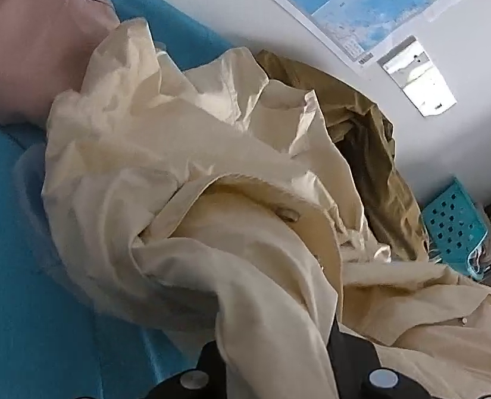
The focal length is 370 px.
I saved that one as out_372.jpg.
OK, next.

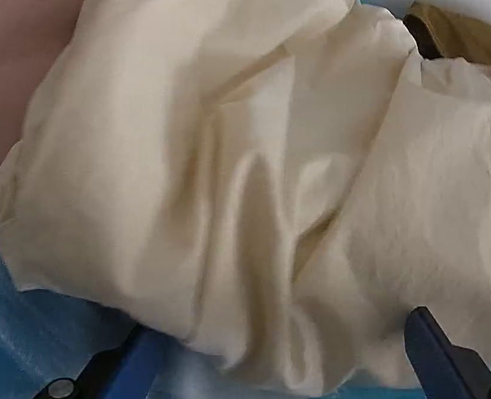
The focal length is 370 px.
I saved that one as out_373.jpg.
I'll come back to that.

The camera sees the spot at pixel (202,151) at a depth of 94mm.
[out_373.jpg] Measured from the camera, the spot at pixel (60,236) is 75mm away.
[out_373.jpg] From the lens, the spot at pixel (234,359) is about 90mm away.
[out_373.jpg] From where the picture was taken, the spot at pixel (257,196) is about 91mm away.
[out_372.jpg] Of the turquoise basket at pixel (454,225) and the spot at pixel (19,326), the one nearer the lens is the spot at pixel (19,326).
